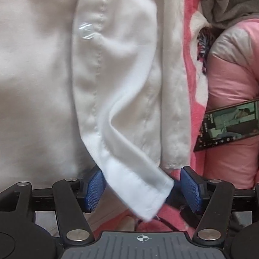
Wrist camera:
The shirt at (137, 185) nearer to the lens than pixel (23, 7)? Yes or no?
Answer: No
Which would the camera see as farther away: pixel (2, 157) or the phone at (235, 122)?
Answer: The phone at (235, 122)
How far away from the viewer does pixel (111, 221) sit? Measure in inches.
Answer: About 8.3 inches
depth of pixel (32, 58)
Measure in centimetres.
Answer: About 10.9 centimetres
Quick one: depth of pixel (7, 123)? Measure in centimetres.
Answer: About 10.3 centimetres
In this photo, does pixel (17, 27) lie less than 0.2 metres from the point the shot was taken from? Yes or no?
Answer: Yes
